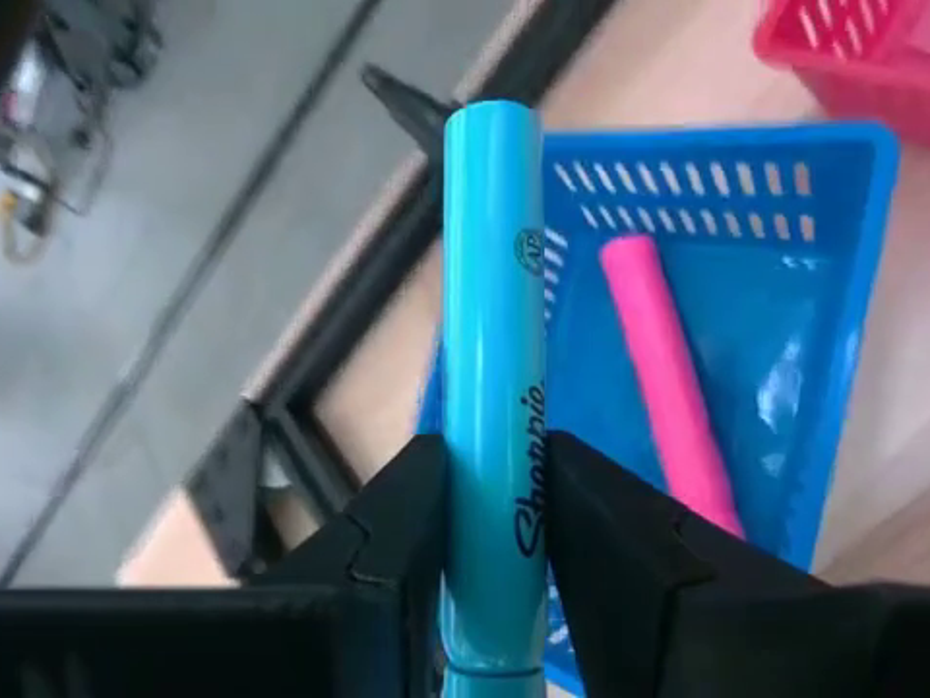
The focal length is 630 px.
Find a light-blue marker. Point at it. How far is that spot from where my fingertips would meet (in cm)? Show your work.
Where the fingertips would meet: pixel (498, 464), depth ~ 11.0 cm
Light-blue marker: pixel (495, 330), depth ~ 9.5 cm
Ahead = object depth - fingertip depth = 9.5 - 11.0 = -1.5 cm
Right of the fingertips ~ -0.2 cm
Down from the fingertips ~ -2.3 cm
Total distance = sqrt(ahead**2 + right**2 + down**2) = sqrt((-1.5)**2 + (-0.2)**2 + (-2.3)**2) = 2.8 cm
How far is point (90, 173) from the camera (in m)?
2.54
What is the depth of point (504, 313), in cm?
9.6
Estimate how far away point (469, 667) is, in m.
0.09
